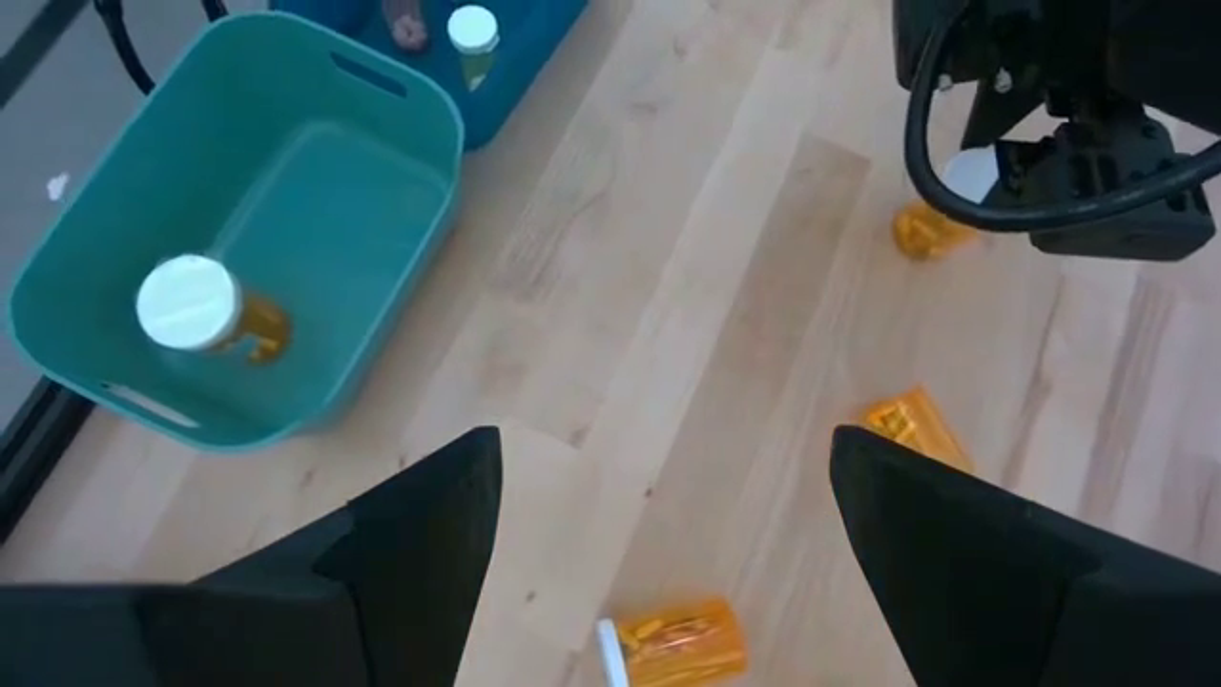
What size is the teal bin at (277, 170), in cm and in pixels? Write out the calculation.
Physical span ≈ 20.6 cm
Opposite edges: (138, 418), (355, 43)
Span in the image = sqrt((355 - 138)^2 + (418 - 43)^2) = 433 px
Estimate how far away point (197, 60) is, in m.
0.31
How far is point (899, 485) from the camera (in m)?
0.09
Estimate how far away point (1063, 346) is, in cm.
38.3
